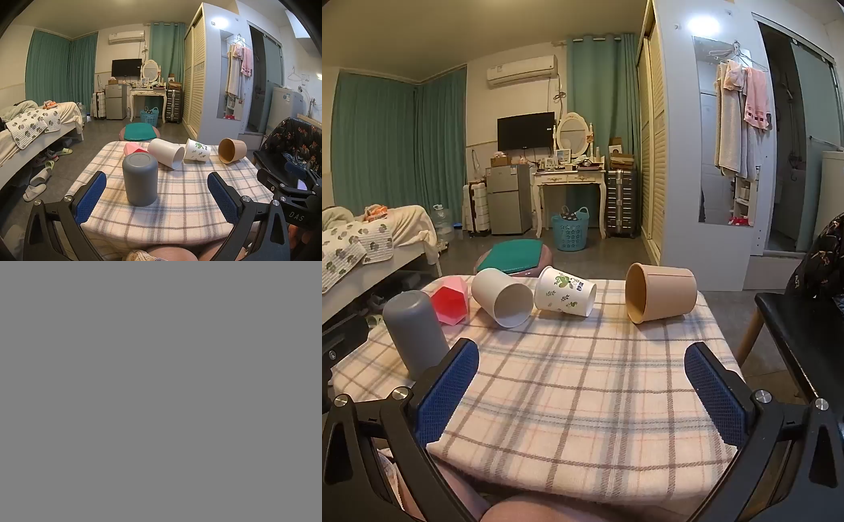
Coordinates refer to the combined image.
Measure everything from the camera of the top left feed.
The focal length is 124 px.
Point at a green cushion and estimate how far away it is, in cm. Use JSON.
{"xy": [138, 131], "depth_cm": 77.4}
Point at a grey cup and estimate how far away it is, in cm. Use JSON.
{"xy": [140, 179], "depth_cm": 21.0}
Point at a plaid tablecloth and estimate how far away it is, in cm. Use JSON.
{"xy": [181, 201], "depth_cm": 25.2}
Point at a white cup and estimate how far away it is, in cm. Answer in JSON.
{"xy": [167, 154], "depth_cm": 34.7}
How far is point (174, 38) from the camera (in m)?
2.217
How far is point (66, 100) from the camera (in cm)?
282.5
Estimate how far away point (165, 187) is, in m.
0.295
